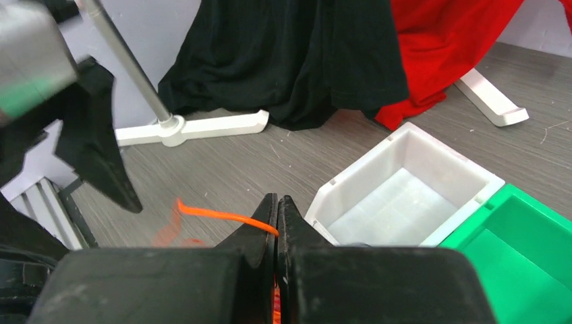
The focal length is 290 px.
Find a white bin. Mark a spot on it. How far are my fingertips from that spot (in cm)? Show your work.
Where the fingertips would meet: pixel (276, 201), depth: about 14.9 cm
White bin: pixel (398, 200), depth: about 37.9 cm
Ahead = object depth - fingertip depth = 37.9 - 14.9 = 23.0 cm
Right of the fingertips: about 15.4 cm
Down from the fingertips: about 2.8 cm
Straight-line distance = sqrt(ahead^2 + right^2 + down^2) = sqrt(23.0^2 + 15.4^2 + 2.8^2) = 27.8 cm
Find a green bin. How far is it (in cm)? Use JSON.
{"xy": [513, 237], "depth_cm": 30.6}
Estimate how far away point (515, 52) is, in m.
0.482
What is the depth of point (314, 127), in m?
0.483
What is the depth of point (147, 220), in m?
0.455
